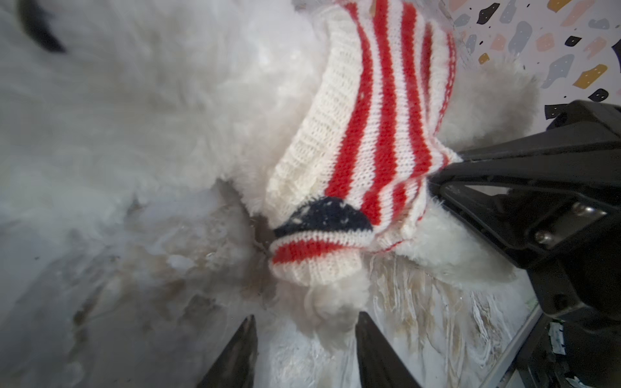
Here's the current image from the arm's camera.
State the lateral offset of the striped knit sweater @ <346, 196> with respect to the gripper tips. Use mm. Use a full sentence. The off-center distance of the striped knit sweater @ <346, 196> from the gripper centerline is 18 mm right.
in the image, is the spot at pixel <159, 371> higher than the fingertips No.
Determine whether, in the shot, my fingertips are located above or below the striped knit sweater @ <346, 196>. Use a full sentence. The fingertips appear below the striped knit sweater @ <346, 196> in the shot.
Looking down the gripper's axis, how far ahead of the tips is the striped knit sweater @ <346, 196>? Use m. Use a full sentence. The axial distance from the jaws to the striped knit sweater @ <346, 196> is 0.023 m.
